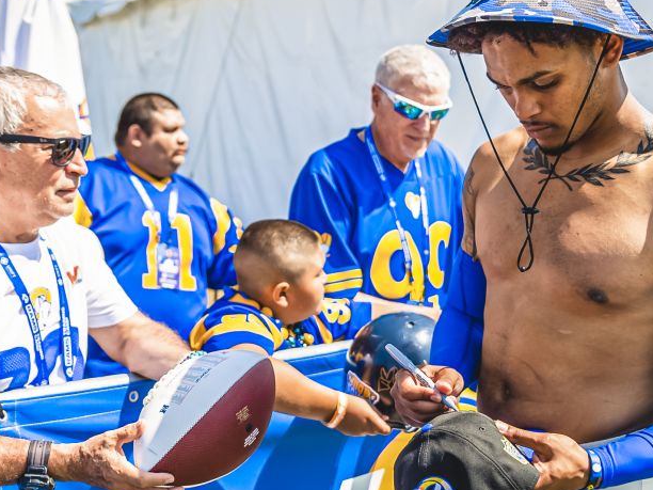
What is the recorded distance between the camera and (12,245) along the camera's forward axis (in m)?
2.44

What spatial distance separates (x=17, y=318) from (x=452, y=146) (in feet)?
14.4

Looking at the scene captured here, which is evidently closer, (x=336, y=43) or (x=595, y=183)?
(x=595, y=183)

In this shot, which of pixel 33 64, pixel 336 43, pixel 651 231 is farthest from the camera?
pixel 336 43

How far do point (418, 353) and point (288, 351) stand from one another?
535 mm

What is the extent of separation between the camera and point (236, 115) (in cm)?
832

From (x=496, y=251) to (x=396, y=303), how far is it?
180 centimetres

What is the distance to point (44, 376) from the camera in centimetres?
246

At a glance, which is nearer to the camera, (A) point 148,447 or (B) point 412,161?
(A) point 148,447

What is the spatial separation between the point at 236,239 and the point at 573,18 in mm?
3294

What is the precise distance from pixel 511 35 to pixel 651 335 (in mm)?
686

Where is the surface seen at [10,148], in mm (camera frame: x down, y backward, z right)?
(-249, -2369, -820)

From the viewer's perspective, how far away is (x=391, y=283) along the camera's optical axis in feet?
13.6

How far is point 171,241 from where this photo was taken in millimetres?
4387

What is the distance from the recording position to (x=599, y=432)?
1.95 metres

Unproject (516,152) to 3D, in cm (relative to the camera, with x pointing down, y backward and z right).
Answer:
(-22, -220, 46)

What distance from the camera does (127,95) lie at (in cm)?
964

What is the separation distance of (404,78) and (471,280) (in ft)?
6.33

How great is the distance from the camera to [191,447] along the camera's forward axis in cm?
200

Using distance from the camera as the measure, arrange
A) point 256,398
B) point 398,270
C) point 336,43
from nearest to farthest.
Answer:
point 256,398
point 398,270
point 336,43

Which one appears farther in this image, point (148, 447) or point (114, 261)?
point (114, 261)

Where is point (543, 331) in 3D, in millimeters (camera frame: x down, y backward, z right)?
(189, -1982, 475)

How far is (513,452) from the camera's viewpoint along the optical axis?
1.69 meters
